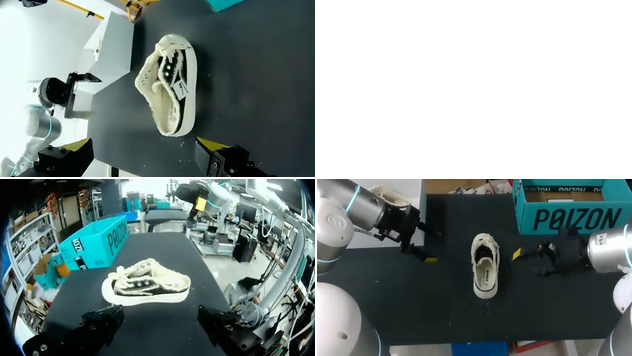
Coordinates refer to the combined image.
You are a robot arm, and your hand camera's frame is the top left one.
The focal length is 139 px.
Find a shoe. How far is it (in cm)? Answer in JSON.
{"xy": [170, 84], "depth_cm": 26.1}
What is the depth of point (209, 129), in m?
0.25
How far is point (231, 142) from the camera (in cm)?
20.6
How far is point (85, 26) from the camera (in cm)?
172.7
